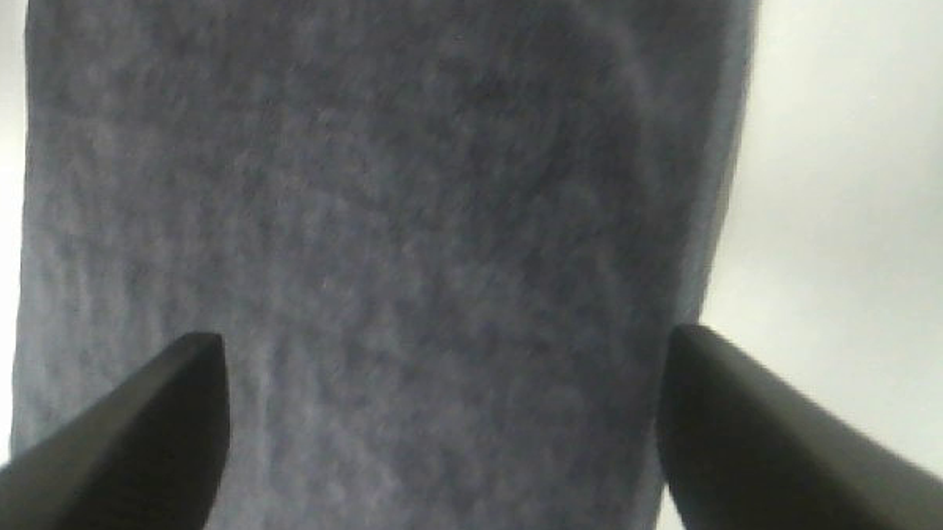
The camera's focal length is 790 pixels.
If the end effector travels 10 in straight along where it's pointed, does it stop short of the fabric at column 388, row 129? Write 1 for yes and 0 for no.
0
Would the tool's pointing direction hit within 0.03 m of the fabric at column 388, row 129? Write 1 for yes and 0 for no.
1
